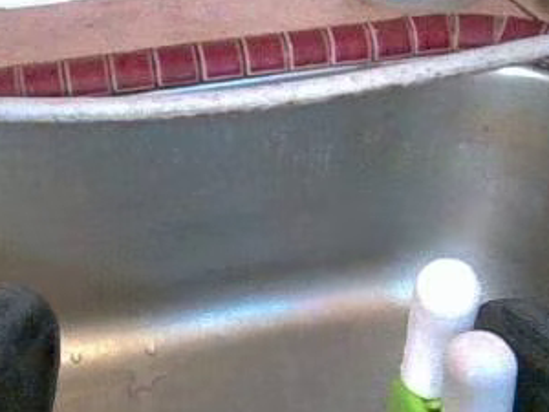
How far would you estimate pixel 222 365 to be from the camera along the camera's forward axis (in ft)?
1.241

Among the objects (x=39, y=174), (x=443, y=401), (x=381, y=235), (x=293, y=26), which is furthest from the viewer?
(x=381, y=235)

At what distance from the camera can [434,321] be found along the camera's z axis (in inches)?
3.32

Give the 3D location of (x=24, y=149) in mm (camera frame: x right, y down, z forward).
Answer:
(-104, -24, 302)

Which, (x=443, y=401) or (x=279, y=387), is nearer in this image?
(x=443, y=401)

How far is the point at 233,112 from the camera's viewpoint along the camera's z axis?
31.7 centimetres

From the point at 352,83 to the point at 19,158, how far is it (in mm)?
142

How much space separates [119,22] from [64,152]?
2.91 inches

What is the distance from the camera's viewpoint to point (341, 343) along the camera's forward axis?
0.391 meters

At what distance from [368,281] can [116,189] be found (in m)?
0.147

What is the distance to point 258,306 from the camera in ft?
1.280

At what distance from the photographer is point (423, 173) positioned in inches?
14.21

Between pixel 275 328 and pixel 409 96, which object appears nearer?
pixel 409 96

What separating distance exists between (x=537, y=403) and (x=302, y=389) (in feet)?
0.975

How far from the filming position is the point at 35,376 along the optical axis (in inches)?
3.38

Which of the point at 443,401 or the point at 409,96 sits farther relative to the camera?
the point at 409,96

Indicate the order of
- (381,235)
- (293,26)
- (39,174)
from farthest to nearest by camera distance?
1. (381,235)
2. (293,26)
3. (39,174)

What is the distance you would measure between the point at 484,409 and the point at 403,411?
1.4cm

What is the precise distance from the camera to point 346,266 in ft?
1.284

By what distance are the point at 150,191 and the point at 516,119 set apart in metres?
0.165

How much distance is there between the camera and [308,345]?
1.277 feet

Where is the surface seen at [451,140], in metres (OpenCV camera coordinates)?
(0.080, -0.029, 0.349)

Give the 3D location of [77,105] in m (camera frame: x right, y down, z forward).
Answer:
(-0.078, -0.040, 0.291)
